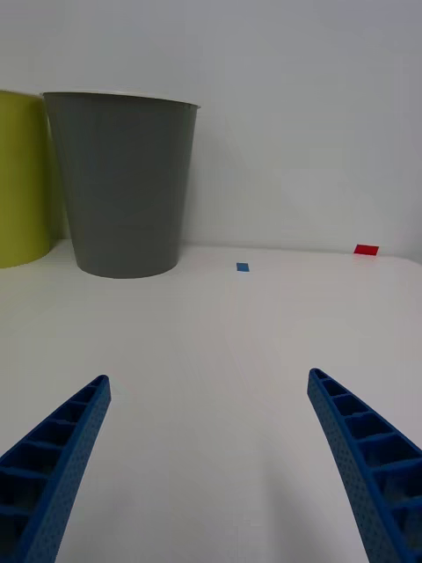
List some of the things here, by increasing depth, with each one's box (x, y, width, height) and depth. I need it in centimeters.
1. gray bucket: [44, 92, 154, 186], 40.9 cm
2. yellow-green bucket: [0, 91, 50, 176], 48.6 cm
3. blue tape square: [236, 263, 14, 9], 55.6 cm
4. red tape piece: [354, 245, 25, 11], 65.9 cm

